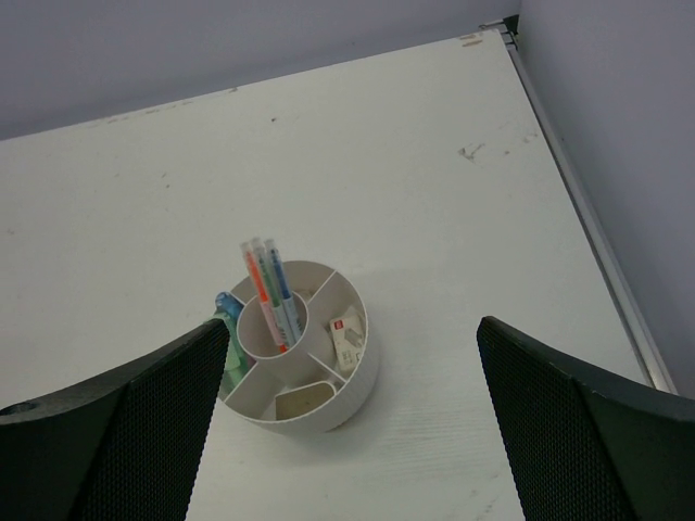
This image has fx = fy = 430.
**Looking at this photo, what's the depth of the spot at [383, 67]? Answer in a sentence.**
The depth is 67.8 cm.

**Which object lies further away from the lens, the spot at [565, 210] or the spot at [131, 369]? Answer in a sentence.**
The spot at [565, 210] is the farther one.

**Say which is nearer to the lens: the spot at [517, 453] or the spot at [647, 485]. Answer in a sentence.**
The spot at [647, 485] is nearer the lens.

**Which is the more distant of the spot at [595, 396] and the spot at [532, 143]? Answer in a sentence.**
That's the spot at [532, 143].

**How far would I have to move to get from the spot at [647, 485] to the spot at [565, 210] in a straight line? Answer in a sentence.**
They're about 46.9 cm apart.

